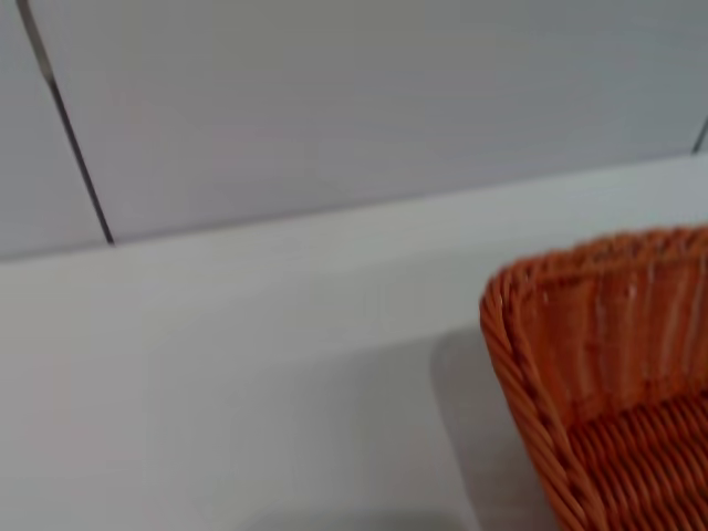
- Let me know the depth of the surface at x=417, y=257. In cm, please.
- approx. 50.7 cm
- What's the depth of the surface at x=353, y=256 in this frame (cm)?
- approx. 50.9 cm
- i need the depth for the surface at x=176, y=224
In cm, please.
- approx. 51.9 cm
